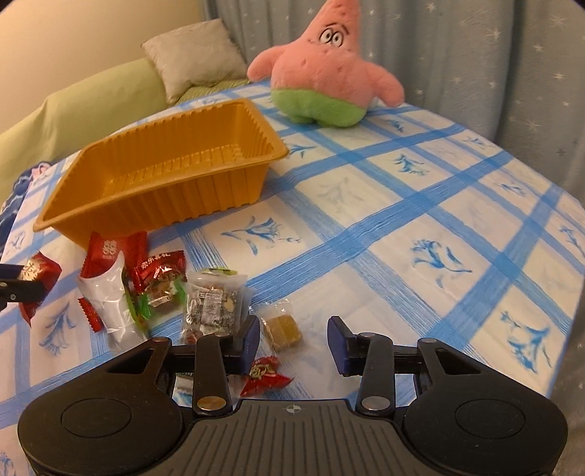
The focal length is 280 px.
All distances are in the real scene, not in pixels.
What is the Euclidean distance between the spot at (476, 281) and the spot at (282, 197)?
21.0 centimetres.
How far is the spot at (108, 151) from me, looking through this camera?
34.6 centimetres.
Depth of the spot at (348, 194) from the viewer?
29.7 centimetres.
Where along the depth axis is the spot at (476, 281), counting from the camera?
20.3 centimetres.
Range to the spot at (282, 197)?
29.8 centimetres.
Which sits in front relative to the camera, the spot at (377, 72) or the spot at (57, 234)?
The spot at (57, 234).
I'd like to know the distance between the spot at (57, 234) and the spot at (348, 194).
38.3 centimetres.
Tell me how far into the scene the spot at (290, 351) sits, measured from the camera.
17.7 centimetres.
